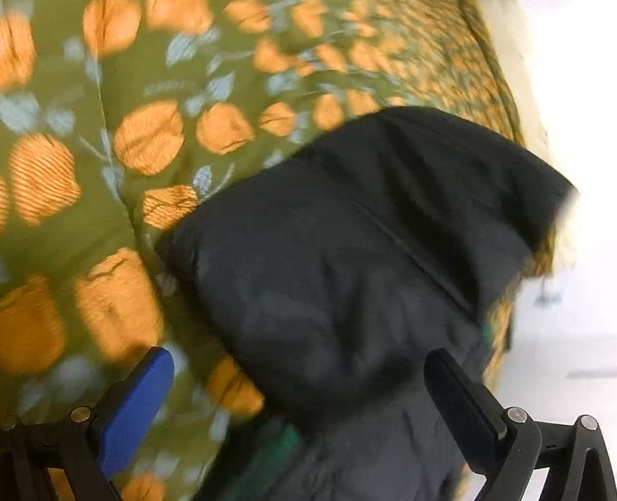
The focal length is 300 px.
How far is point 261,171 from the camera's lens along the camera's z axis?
17.1cm

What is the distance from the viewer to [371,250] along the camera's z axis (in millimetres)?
149

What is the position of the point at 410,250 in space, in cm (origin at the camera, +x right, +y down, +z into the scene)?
(5.4, 0.0, 15.2)

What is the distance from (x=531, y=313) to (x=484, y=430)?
228.3cm

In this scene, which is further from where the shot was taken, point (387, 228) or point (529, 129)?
point (529, 129)

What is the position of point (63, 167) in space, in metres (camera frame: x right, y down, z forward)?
(-0.100, -0.036, 0.089)

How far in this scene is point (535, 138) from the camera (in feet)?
3.753

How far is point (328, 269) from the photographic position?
137mm

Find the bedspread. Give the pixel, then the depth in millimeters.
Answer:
(56,137), 84 millimeters

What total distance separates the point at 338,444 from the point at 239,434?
0.068 metres

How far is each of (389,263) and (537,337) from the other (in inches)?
93.72

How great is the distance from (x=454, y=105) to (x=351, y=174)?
76.8 centimetres

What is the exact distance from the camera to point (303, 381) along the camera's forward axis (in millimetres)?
110

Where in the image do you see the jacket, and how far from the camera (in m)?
(372,245), 0.152 m

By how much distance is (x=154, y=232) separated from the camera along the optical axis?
5.12 inches

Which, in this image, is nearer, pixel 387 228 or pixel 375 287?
pixel 375 287

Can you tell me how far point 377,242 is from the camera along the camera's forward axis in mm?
153

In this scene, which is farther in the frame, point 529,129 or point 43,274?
point 529,129

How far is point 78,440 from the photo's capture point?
4.8cm
